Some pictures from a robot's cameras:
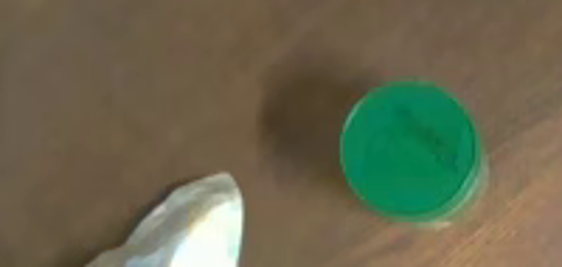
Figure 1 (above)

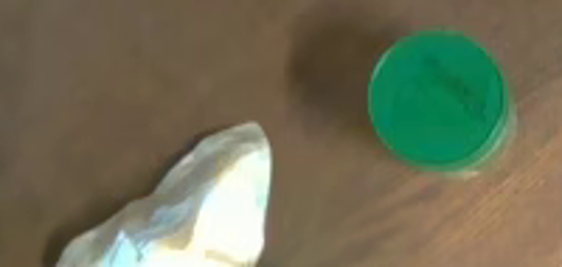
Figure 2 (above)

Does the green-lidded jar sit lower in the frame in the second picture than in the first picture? no
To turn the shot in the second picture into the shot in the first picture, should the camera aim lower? no
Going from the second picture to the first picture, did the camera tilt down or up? up
